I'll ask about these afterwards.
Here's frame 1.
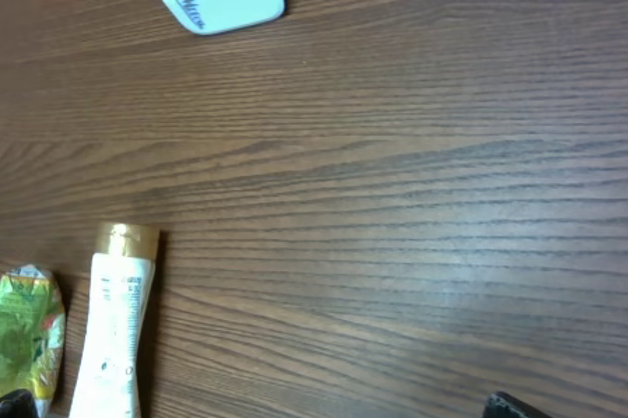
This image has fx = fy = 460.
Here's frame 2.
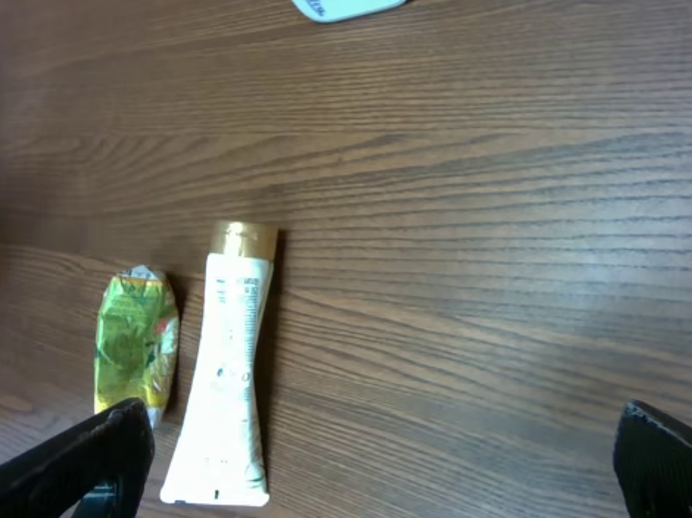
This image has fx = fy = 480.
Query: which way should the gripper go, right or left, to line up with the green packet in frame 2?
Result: left
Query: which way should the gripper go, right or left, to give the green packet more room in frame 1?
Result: right
